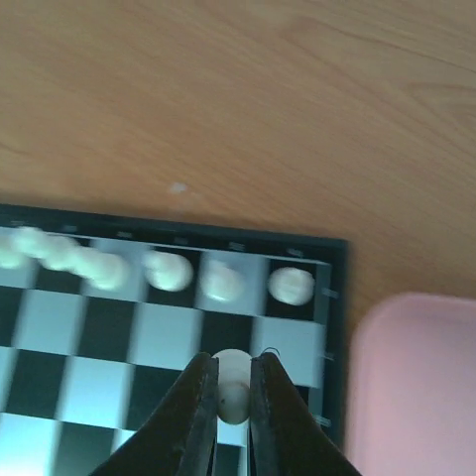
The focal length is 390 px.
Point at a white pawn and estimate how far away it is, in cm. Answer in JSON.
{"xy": [168, 270], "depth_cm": 19.9}
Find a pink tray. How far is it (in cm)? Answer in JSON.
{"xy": [449, 381], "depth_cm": 20.5}
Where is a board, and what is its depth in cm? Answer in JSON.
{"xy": [53, 366], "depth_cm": 20.0}
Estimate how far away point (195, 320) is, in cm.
20.4
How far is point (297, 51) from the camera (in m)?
0.263
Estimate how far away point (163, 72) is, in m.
0.262
